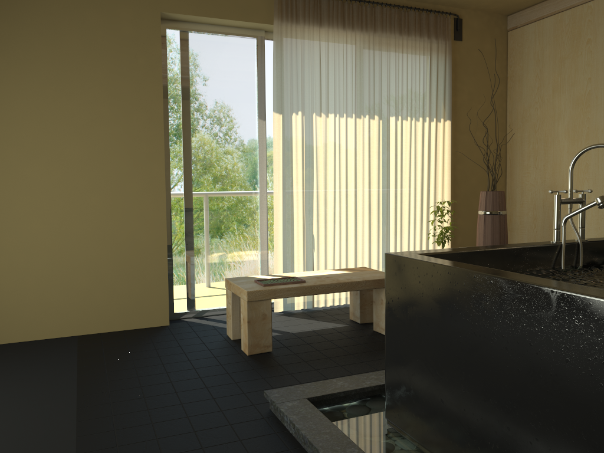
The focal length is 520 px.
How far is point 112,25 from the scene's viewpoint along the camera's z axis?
3.68m

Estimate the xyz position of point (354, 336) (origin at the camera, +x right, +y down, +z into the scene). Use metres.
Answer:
(0.36, 0.81, 3.59)

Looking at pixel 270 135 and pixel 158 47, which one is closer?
pixel 158 47

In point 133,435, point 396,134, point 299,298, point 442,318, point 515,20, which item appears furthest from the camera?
point 515,20

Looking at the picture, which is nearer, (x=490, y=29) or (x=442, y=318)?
(x=442, y=318)

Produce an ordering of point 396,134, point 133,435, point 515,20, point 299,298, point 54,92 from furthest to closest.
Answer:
point 515,20
point 396,134
point 299,298
point 54,92
point 133,435

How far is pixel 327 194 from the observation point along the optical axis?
435cm

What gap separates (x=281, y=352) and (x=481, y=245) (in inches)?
75.6

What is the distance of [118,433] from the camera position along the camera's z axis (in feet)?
7.24

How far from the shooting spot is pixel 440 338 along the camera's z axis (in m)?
1.85

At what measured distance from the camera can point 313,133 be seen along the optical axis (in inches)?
169

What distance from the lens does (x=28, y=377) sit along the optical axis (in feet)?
9.44

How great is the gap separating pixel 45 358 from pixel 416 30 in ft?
12.7

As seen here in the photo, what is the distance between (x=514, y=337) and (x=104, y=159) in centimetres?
307

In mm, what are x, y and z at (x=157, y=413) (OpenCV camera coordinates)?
(-663, 893, 2393)

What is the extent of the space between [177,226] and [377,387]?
2.22 meters

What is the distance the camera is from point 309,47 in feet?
13.9

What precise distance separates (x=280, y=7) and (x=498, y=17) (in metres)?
2.26

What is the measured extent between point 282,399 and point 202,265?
2027 millimetres

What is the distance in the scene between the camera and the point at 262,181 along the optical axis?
4.34 metres

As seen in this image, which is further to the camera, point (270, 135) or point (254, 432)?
point (270, 135)

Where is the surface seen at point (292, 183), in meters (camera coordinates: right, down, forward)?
(-0.08, -0.28, 4.22)

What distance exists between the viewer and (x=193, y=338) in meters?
3.59
